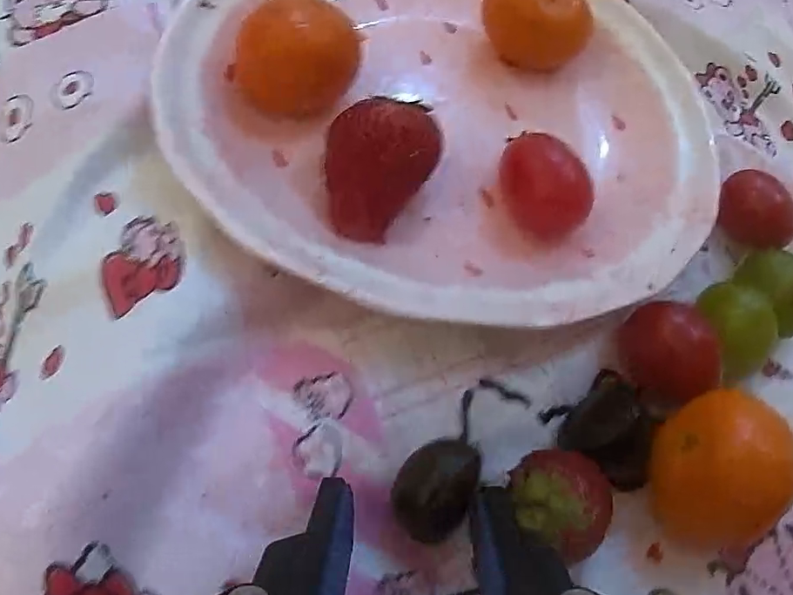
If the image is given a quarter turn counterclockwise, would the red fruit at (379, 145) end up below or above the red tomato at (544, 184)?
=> below
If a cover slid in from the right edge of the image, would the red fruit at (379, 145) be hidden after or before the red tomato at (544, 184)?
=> after
